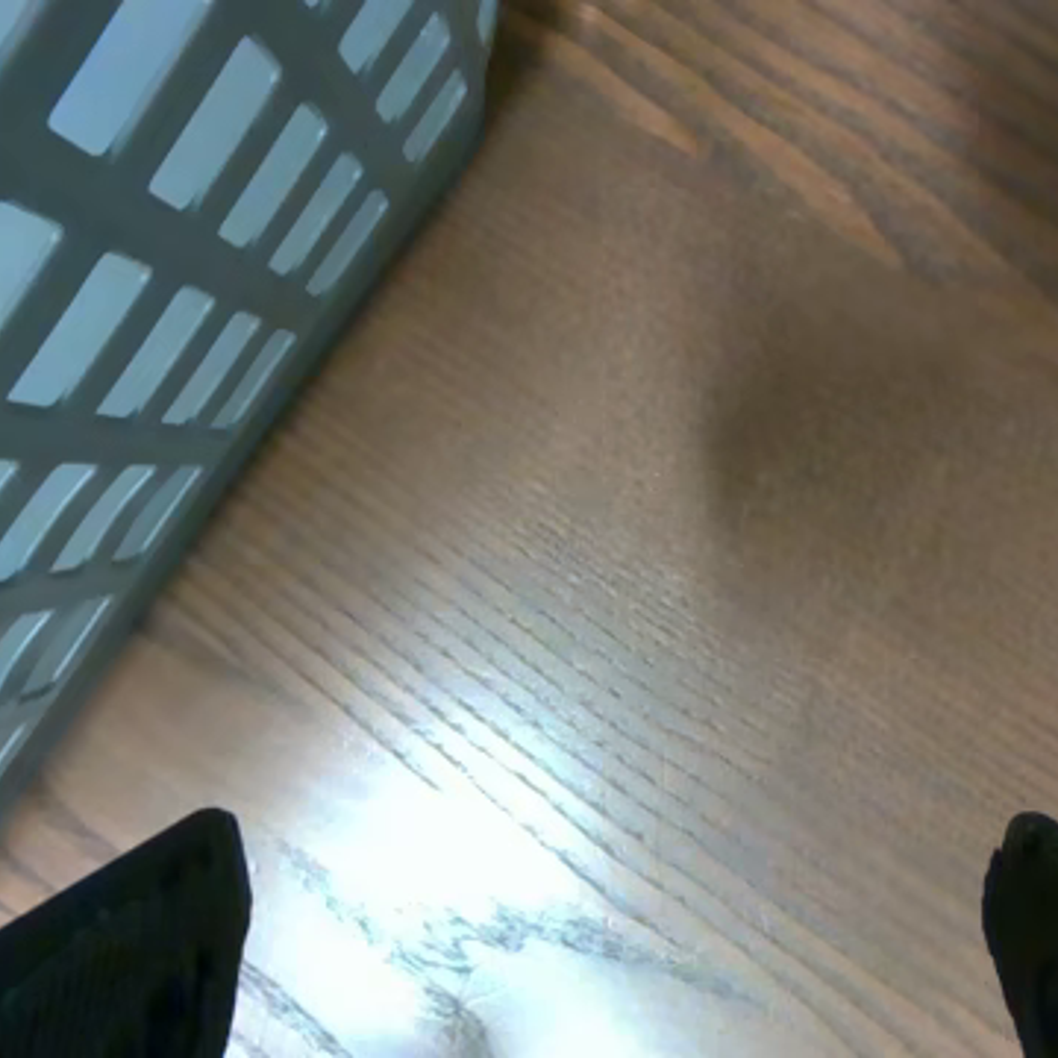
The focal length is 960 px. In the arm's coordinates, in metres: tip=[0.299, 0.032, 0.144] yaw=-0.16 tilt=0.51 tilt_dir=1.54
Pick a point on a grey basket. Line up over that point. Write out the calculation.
Grey basket: at (45, 210)
Spot straight below the gripper: (644, 686)
Error right in the picture: about -0.072 m
Error up in the picture: about 0.075 m
Picture right, in the arm's axes = (cos(yaw), sin(yaw)) = (cos(-0.16), sin(-0.16)) = (0.987, -0.159)
Picture up, in the arm's axes = (-sin(yaw), cos(yaw)) = (0.159, 0.987)
Move = error right * picture right + error up * picture up = -0.072 * (0.987, -0.159) + 0.075 * (0.159, 0.987) = (-0.059, 0.085) m
New position = tip + move = (0.299, 0.032) + (-0.059, 0.085) = (0.240, 0.117) m
Length of the move = sqrt((-0.059)^2 + 0.085^2) = 0.103 m
Lined up to begin with (within 0.02 m)? 0.103 >= 0.02, so no
